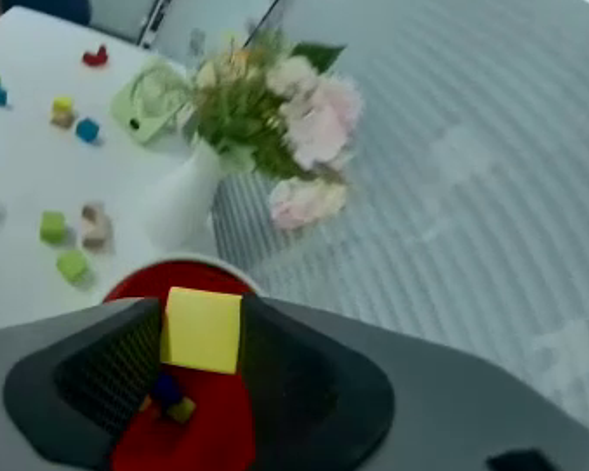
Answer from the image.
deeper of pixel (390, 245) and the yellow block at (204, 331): Pixel (390, 245)
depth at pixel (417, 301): 31 centimetres
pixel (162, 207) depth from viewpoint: 33 centimetres
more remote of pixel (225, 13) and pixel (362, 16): Pixel (225, 13)
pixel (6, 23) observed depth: 24 centimetres
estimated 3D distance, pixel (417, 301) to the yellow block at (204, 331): 26 centimetres
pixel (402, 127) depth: 32 centimetres
